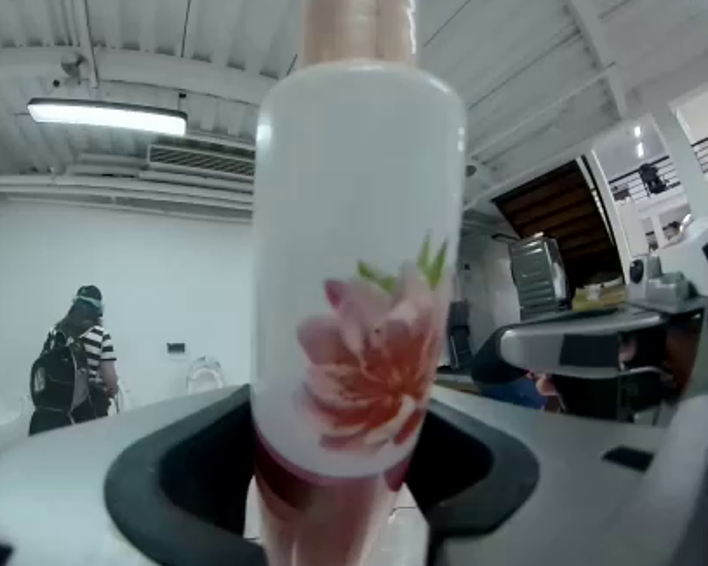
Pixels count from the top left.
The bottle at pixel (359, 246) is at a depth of 53 millimeters.
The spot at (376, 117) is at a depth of 48 millimeters.
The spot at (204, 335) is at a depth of 2545 millimeters.
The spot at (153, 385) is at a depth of 2159 millimeters.
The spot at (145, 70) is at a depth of 1033 millimeters.
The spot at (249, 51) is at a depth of 1265 millimeters.
